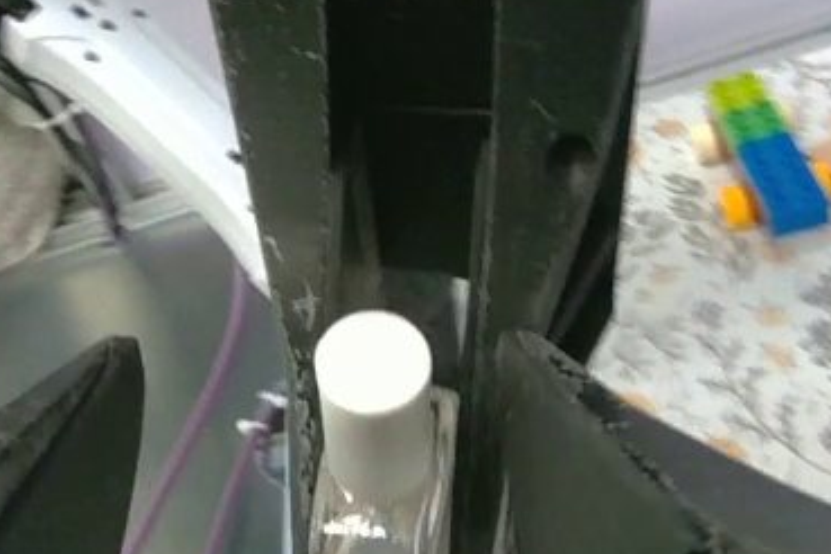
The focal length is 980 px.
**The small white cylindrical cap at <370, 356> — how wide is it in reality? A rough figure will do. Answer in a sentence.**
The physical width of the small white cylindrical cap at <370, 356> comes out to 14 mm.

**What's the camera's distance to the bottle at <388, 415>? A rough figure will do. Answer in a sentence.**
The camera sees the bottle at <388, 415> at a depth of 126 mm.

